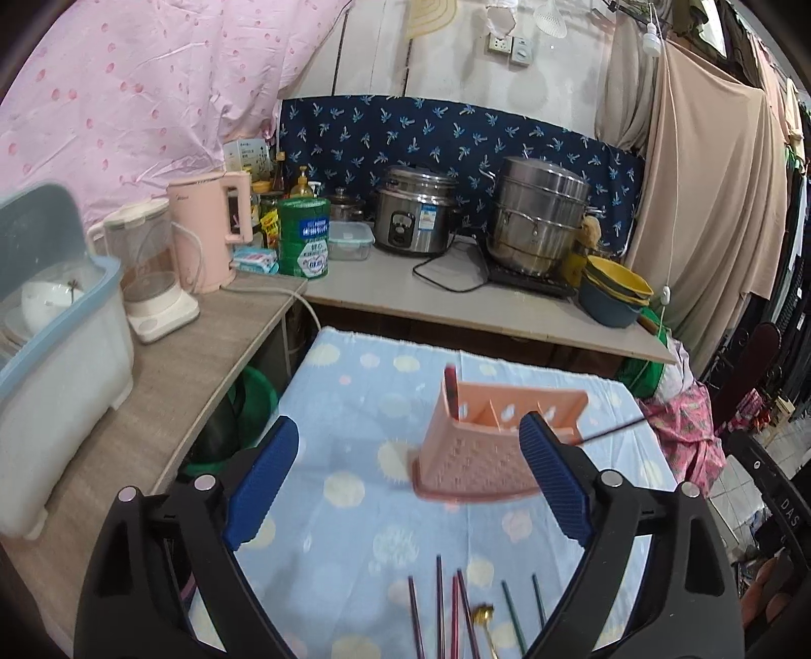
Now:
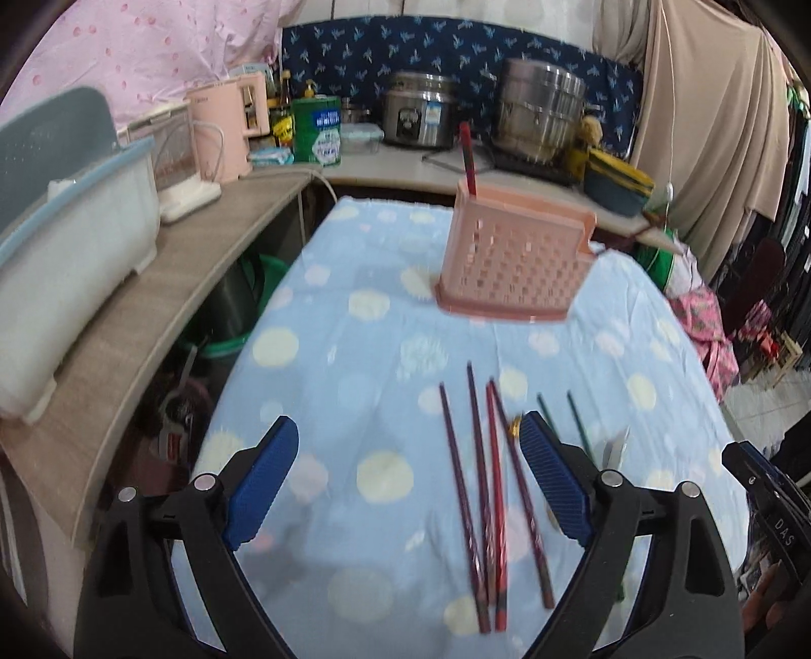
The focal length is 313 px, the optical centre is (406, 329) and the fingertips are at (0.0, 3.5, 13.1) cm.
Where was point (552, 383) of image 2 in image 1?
[519, 568]
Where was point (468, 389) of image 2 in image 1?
[435, 581]
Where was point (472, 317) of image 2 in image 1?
[447, 502]
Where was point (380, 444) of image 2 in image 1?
[352, 629]
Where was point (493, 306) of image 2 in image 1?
[469, 494]
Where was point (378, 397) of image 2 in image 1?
[351, 588]
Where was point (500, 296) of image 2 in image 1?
[476, 488]
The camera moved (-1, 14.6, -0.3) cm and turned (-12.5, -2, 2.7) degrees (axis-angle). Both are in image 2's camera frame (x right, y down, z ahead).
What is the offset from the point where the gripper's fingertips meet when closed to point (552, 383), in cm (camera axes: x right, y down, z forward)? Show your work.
In image 1: (519, 568)
Lens distortion: too large to triangulate
Estimated depth ≈ 31.6 cm
Right of the camera ≈ 16.2 cm
Down from the camera ≈ 6.1 cm
From the fingertips = (right, down, depth) − fingertips = (16.2, 6.1, 31.6) − (0.0, 3.5, 13.1) = (16.2, 2.6, 18.5) cm
If I closed now, would that point be between the fingertips? no
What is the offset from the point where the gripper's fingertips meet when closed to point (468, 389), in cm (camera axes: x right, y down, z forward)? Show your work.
In image 1: (435, 581)
Lens distortion: too large to triangulate
Estimated depth ≈ 30.5 cm
Right of the camera ≈ 6.2 cm
Down from the camera ≈ 6.0 cm
From the fingertips = (right, down, depth) − fingertips = (6.2, 6.0, 30.5) − (0.0, 3.5, 13.1) = (6.2, 2.5, 17.4) cm
If I closed now, would that point be between the fingertips? no
